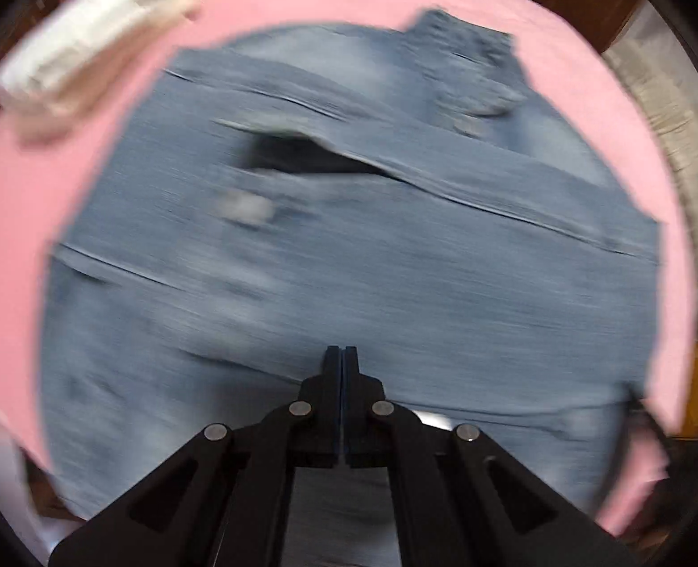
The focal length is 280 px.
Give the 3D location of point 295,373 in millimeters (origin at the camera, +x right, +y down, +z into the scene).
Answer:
(-25, 42, 121)

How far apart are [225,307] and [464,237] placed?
0.430ft

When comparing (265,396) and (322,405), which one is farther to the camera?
(265,396)

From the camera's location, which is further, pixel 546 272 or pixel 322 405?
pixel 546 272

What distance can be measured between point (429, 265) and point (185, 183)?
144 millimetres

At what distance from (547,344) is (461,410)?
6.9cm

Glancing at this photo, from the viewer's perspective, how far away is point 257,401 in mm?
116

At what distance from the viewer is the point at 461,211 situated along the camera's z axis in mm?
148

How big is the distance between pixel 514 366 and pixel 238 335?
14.7cm

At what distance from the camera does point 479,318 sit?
0.442ft

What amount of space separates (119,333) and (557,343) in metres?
0.26

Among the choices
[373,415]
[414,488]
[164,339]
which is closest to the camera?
[414,488]

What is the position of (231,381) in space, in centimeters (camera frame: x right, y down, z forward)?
(-5.6, 4.7, 11.7)

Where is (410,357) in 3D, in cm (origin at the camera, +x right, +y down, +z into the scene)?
(3.0, 3.6, 12.7)

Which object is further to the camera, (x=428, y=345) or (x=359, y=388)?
(x=428, y=345)

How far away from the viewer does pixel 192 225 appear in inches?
5.01

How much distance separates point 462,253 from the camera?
0.14 meters

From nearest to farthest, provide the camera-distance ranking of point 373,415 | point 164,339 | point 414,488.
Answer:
1. point 414,488
2. point 373,415
3. point 164,339

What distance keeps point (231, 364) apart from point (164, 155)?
137 millimetres

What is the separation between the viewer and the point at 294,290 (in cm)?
12.9

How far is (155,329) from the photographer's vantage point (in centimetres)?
11.6

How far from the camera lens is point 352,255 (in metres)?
0.14

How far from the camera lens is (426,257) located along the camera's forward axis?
0.14 meters
